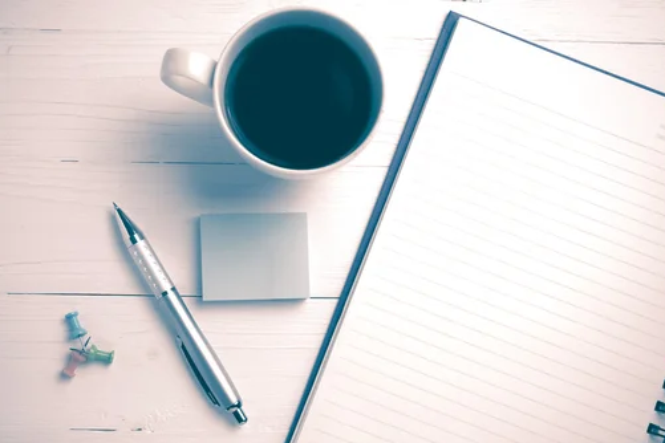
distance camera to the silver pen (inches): 17.6
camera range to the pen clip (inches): 17.7
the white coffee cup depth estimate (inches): 16.4
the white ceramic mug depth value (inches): 15.2
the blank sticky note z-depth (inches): 17.8
